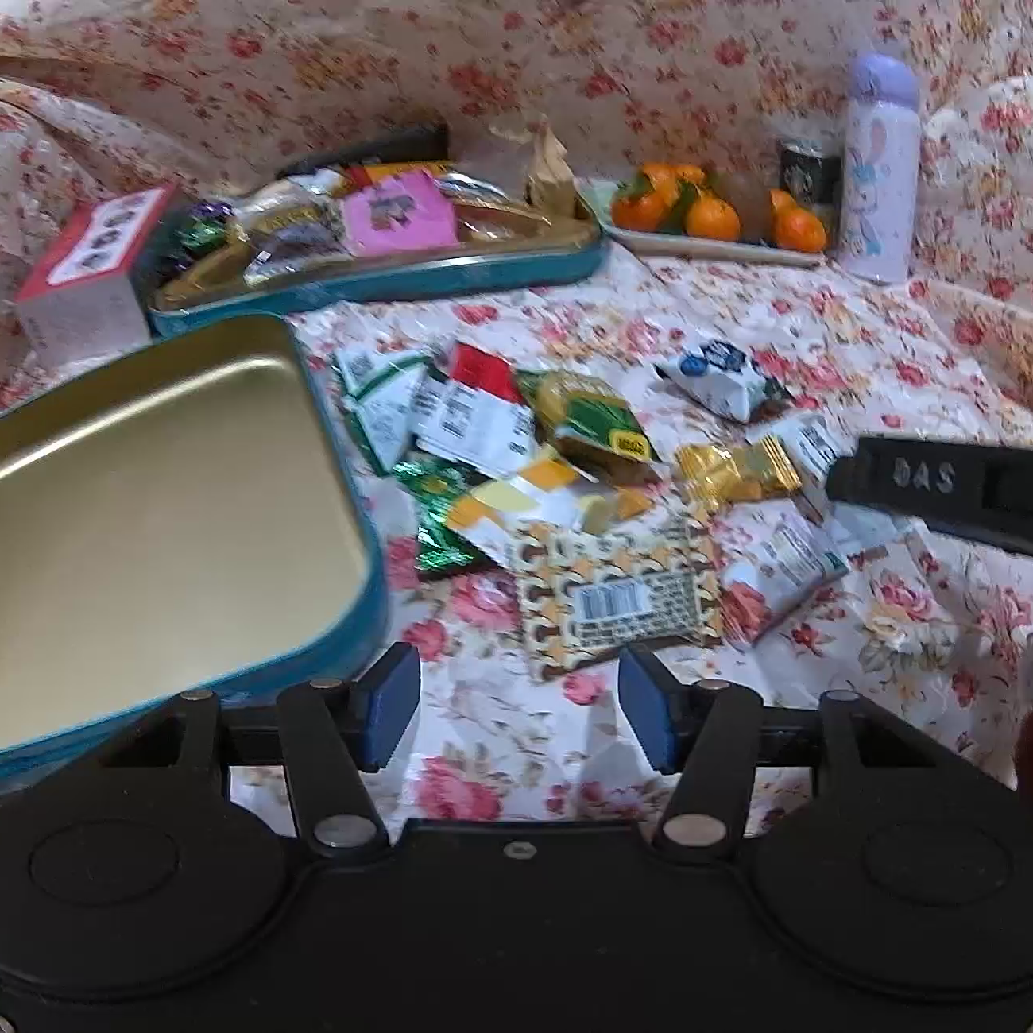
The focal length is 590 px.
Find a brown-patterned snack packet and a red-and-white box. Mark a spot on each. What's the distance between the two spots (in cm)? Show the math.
Brown-patterned snack packet: at (593, 593), depth ≈ 18.6 cm
Red-and-white box: at (77, 303), depth ≈ 27.7 cm
Difference in the image plane ≈ 34.3 cm
Depth difference = 27.7 - 18.6 = 9.1 cm
Straight-line distance = sqrt(difference in the image plane^2 + depth difference^2) = sqrt(34.3^2 + 9.1^2) = 35.5 cm
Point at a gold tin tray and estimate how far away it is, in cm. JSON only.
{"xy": [156, 528], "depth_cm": 22.3}
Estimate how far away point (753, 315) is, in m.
0.33
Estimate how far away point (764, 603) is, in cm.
19.3
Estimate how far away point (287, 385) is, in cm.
27.7
